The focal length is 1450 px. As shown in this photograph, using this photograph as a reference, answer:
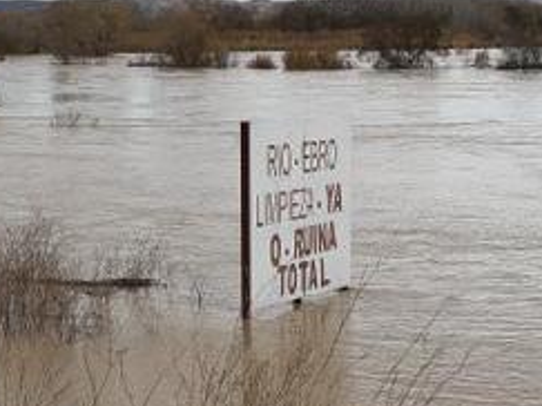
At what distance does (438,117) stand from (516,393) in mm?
26863

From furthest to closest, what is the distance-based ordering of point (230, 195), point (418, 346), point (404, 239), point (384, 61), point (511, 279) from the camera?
point (384, 61) → point (230, 195) → point (404, 239) → point (511, 279) → point (418, 346)

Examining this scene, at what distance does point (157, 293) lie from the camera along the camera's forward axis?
12420mm

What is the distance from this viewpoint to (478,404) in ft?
28.6

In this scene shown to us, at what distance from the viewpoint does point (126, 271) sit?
13.3 meters

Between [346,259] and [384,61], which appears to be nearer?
[346,259]

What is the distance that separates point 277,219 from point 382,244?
4.78 metres

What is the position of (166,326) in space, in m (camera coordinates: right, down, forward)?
(-0.80, 0.94, 11.09)

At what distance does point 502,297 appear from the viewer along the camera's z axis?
1218 centimetres

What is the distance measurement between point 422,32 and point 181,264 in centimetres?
5996

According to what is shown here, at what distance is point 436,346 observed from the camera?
1036 cm

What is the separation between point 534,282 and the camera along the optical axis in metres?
12.9

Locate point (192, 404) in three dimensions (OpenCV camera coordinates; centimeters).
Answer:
(-43, 112, 808)

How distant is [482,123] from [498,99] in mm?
9803

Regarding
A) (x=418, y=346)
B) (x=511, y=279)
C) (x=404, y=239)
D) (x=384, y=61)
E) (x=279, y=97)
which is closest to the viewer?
(x=418, y=346)

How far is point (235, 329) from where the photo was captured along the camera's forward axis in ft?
35.9

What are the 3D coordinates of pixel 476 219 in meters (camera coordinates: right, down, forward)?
(2.42, 0.20, 17.14)

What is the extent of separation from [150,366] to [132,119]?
2635 cm

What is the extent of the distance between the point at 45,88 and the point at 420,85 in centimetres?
1368

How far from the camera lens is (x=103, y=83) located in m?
55.8

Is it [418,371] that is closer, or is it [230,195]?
[418,371]

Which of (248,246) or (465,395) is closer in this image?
(465,395)

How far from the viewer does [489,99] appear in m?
42.5
